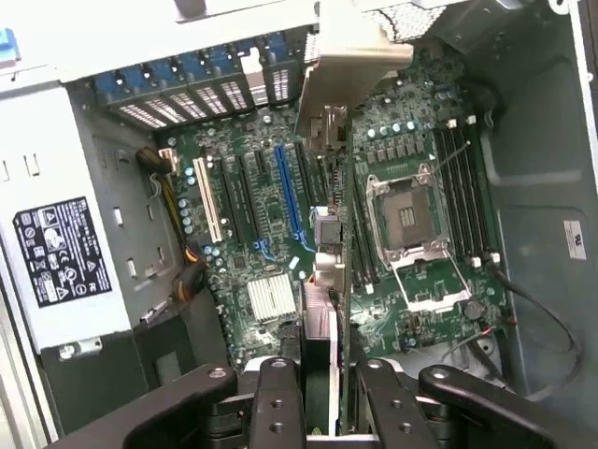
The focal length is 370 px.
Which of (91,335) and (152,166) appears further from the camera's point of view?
(152,166)

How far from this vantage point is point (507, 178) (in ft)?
1.17

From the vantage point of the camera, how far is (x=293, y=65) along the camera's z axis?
0.906ft

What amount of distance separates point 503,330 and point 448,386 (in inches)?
14.88

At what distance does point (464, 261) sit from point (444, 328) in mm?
78

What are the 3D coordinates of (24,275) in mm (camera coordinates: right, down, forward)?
(-180, 31, 240)

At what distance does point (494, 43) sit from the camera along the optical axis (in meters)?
0.31

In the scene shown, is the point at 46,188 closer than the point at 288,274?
Yes

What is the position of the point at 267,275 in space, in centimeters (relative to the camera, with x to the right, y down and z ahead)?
(-3.2, 4.9, 38.8)

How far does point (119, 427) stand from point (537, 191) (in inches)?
13.78

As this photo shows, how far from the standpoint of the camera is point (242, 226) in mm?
385

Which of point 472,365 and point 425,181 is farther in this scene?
point 472,365

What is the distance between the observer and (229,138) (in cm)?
37.8

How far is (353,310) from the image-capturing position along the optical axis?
39.4cm

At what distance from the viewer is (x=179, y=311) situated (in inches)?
11.25

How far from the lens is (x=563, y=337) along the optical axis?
320 millimetres

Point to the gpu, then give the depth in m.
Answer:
(323, 317), 0.130 m

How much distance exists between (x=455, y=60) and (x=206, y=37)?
27.1 centimetres
